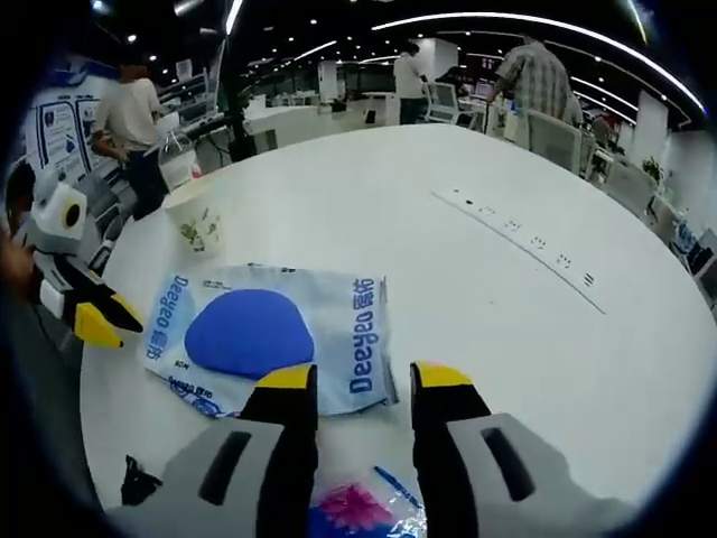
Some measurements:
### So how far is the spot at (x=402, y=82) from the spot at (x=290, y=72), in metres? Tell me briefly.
~3.180m

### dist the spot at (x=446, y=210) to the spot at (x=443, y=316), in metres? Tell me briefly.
About 0.170m, straight-line.

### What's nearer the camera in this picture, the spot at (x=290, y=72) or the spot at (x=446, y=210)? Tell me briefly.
Going with the spot at (x=446, y=210).

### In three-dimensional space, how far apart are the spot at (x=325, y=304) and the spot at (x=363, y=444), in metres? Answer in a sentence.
The distance is about 0.103m.

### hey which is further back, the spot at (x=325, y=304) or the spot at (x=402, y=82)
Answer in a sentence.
The spot at (x=402, y=82) is the farther one.

